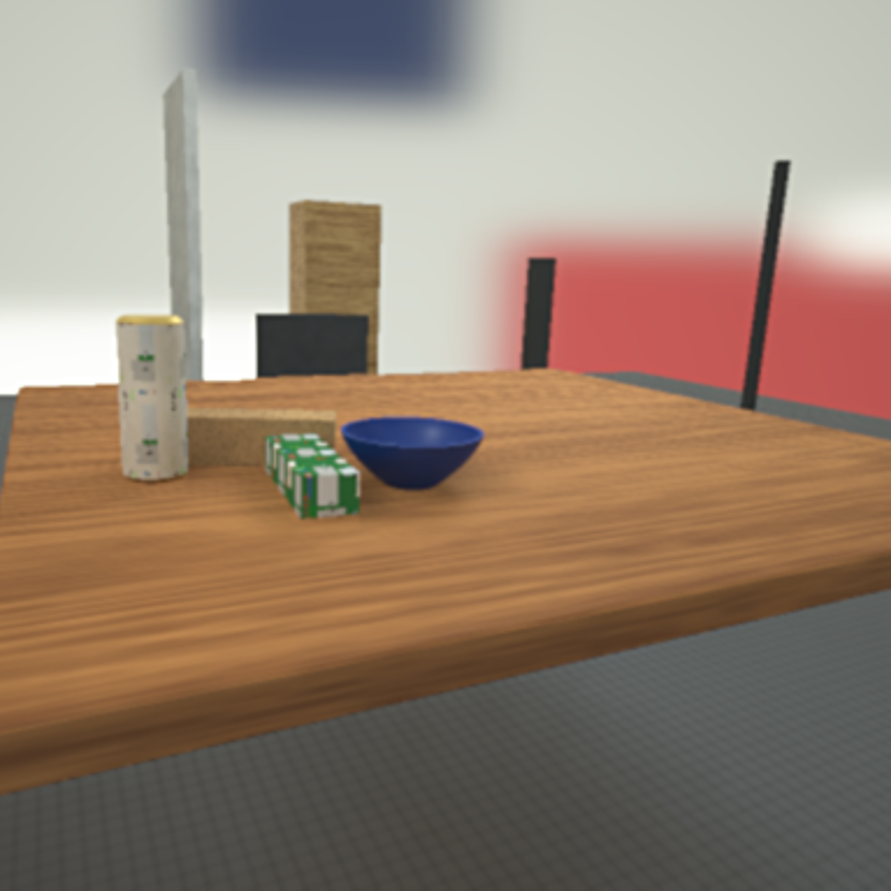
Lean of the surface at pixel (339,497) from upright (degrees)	0
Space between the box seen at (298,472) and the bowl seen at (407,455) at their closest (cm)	1.2
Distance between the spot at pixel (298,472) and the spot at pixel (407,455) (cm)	8.7
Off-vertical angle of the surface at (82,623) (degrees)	90
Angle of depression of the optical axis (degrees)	13
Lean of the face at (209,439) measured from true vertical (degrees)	0
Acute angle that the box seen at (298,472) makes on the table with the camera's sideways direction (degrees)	66
